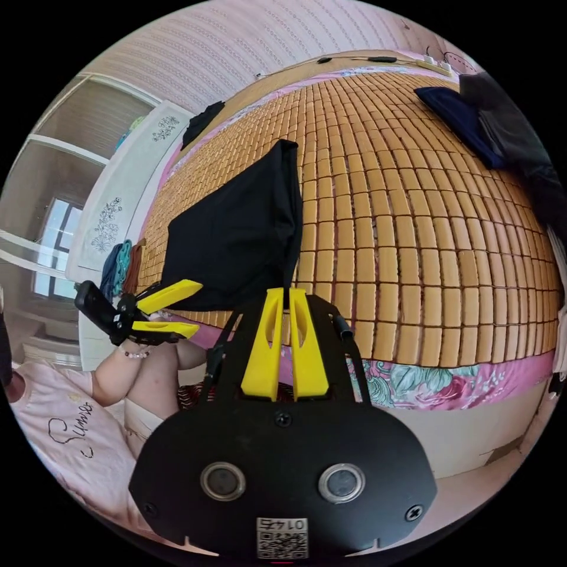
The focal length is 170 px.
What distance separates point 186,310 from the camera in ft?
1.027

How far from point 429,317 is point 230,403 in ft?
0.571

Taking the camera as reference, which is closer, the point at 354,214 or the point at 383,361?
the point at 383,361

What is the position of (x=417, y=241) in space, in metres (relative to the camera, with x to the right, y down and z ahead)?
(0.141, -0.048, 0.134)

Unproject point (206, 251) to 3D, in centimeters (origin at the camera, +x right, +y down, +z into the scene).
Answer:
(-14.4, -6.9, 29.2)

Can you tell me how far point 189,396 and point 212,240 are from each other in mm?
371

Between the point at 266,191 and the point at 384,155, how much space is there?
0.190 metres

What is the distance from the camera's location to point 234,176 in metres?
0.340

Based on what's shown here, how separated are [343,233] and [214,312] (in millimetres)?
233

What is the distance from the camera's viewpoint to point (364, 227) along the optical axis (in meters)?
0.167

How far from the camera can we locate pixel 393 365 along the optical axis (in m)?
0.132

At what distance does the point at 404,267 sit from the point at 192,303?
0.337 metres

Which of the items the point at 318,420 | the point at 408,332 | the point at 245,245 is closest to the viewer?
the point at 318,420

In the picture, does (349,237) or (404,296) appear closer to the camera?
(404,296)

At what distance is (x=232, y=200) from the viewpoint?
278 mm

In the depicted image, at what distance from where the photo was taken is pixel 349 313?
0.531ft

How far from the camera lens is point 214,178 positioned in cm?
39.6

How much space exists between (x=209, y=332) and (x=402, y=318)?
11.24 inches

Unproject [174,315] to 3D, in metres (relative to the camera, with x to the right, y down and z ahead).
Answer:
(-0.264, 0.069, 0.352)

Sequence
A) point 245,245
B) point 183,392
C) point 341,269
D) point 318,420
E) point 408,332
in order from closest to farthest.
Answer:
point 318,420
point 408,332
point 341,269
point 245,245
point 183,392

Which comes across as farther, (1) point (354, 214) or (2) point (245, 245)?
(2) point (245, 245)

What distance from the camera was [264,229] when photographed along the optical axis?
22.8cm

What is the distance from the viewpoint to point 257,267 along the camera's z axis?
0.745ft
